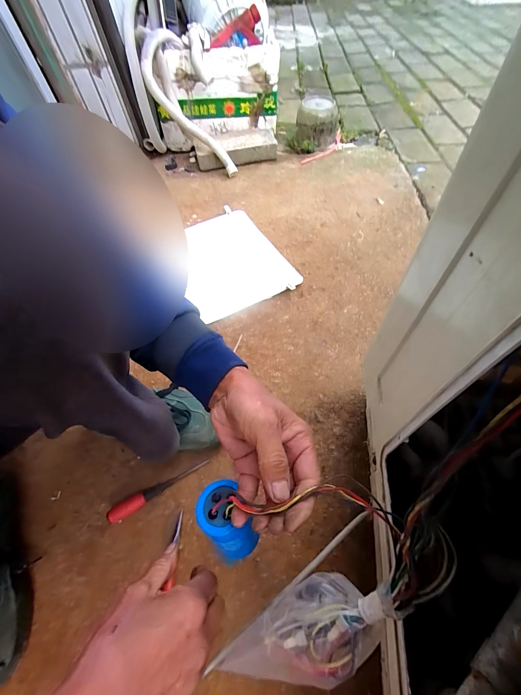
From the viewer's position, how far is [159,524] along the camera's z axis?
0.454 meters

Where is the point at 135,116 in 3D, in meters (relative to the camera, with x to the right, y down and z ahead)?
(-0.483, -0.894, 1.125)

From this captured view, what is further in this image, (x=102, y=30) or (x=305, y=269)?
(x=102, y=30)

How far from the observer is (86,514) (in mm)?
466

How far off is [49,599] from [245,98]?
1465 millimetres

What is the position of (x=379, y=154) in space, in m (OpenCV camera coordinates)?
(0.456, -0.739, 1.114)

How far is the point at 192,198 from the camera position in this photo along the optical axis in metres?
1.030

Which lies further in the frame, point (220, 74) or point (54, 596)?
point (220, 74)

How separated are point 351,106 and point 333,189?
902 mm

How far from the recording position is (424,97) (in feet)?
4.662

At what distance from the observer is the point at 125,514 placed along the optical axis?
1.486 feet

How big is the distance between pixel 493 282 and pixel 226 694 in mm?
531

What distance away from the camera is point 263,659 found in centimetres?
26.8

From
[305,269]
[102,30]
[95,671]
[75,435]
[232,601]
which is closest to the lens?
[95,671]

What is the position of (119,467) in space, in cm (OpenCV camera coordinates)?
(-24.9, 21.2, 51.3)

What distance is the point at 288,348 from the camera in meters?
0.637

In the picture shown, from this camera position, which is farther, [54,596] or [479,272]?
[54,596]

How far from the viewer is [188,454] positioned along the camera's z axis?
51.0 cm

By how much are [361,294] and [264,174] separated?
0.680 m

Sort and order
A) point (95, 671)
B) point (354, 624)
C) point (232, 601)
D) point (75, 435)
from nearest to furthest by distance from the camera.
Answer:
point (95, 671)
point (354, 624)
point (232, 601)
point (75, 435)

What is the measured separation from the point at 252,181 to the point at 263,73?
0.360m

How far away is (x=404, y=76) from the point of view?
66.40 inches

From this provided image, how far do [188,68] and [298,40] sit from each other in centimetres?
161.4
